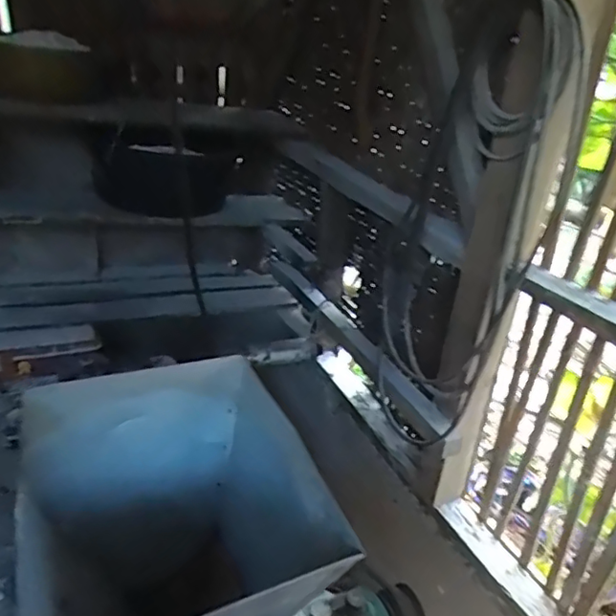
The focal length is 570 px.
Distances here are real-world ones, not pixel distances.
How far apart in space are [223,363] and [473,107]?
66.3 centimetres

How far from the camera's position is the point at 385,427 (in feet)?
4.974

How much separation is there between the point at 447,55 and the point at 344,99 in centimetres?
35.0

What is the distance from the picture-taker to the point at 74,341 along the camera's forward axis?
1818 millimetres

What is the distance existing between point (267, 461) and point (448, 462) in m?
0.794

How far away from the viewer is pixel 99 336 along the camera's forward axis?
72.65 inches

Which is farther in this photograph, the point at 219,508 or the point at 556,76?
the point at 556,76

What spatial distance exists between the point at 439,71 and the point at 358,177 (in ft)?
1.186

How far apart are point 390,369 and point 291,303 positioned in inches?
31.22

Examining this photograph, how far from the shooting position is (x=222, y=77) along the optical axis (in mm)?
1810

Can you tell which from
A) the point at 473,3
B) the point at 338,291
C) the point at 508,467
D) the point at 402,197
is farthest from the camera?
the point at 338,291

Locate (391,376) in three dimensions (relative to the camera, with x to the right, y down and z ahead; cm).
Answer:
(19.1, 15.6, 128.3)

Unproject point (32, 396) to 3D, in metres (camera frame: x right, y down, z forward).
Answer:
(-0.246, 0.079, 0.511)

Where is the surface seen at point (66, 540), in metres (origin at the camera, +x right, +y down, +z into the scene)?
(-0.223, 0.216, 0.527)

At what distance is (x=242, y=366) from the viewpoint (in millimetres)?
608

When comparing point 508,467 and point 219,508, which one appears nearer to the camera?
point 219,508

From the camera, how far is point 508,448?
3.991 feet

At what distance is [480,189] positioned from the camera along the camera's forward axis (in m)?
1.022

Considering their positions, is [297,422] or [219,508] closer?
[219,508]

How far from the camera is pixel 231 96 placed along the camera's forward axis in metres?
1.912

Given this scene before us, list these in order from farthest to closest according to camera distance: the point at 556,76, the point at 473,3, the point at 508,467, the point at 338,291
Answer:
the point at 338,291 → the point at 508,467 → the point at 473,3 → the point at 556,76

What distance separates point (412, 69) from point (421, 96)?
6.0 centimetres

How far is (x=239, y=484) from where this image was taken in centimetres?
61.9
